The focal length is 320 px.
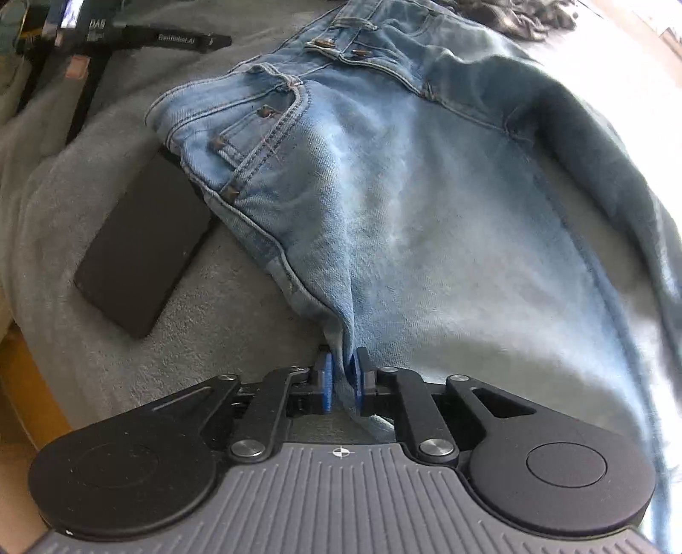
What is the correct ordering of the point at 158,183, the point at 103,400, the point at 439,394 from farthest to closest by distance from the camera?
the point at 158,183
the point at 103,400
the point at 439,394

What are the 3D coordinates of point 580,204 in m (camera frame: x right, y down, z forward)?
(0.194, -0.065, 0.202)

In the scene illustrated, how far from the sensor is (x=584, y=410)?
15.4cm

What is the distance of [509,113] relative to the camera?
0.186m

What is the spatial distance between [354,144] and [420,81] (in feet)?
0.296

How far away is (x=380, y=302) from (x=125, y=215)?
0.537 feet

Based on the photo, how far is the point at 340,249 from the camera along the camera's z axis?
0.459ft

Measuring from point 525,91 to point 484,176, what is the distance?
79 millimetres

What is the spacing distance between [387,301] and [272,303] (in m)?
0.058

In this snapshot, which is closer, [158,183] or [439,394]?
[439,394]

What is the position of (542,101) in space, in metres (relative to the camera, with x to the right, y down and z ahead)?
(0.147, -0.134, 0.172)

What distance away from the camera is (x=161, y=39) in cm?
16.2

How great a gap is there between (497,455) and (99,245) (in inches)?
8.67

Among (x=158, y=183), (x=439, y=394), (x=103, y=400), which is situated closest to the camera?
(x=439, y=394)

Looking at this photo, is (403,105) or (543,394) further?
(403,105)

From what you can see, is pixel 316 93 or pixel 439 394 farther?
pixel 316 93

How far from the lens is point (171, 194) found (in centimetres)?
17.1

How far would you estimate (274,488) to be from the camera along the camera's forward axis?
0.050m

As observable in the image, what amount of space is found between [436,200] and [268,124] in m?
0.106

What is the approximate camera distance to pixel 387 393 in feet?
0.327

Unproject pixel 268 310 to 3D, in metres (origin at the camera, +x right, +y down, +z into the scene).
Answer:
(-0.038, 0.013, 0.159)

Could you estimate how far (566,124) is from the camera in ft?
0.566

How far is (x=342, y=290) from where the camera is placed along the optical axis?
5.27 inches
